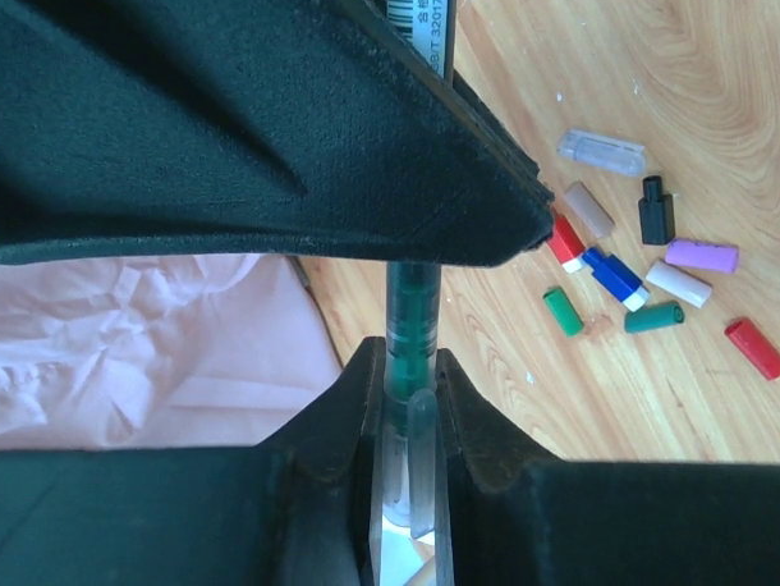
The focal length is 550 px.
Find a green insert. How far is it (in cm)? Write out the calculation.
Pixel: (555, 297)
Edge pixels: (550, 291), (577, 332)
Span in the image = √((577 − 550)² + (332 − 291)²) = 49 px
Actual span ≈ 3.1 cm
Depth = focal length × actual span ÷ span in the image = 550 × 3.1 ÷ 49 = 34.8 cm
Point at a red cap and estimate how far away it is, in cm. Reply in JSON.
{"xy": [766, 358], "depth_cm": 26.5}
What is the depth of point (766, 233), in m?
0.25
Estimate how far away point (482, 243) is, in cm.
8.4
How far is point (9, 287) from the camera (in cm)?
31.5
